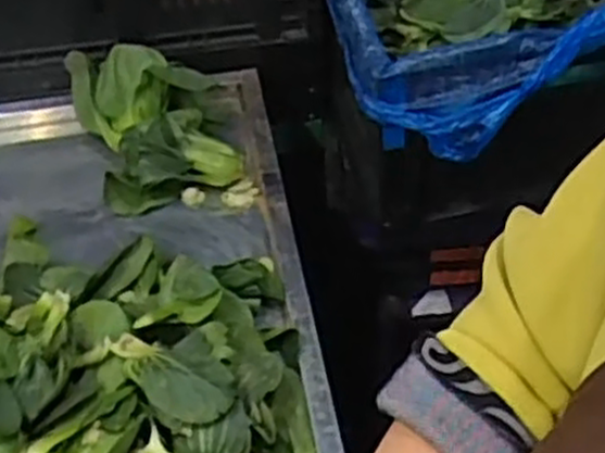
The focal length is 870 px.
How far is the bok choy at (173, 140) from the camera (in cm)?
81.7
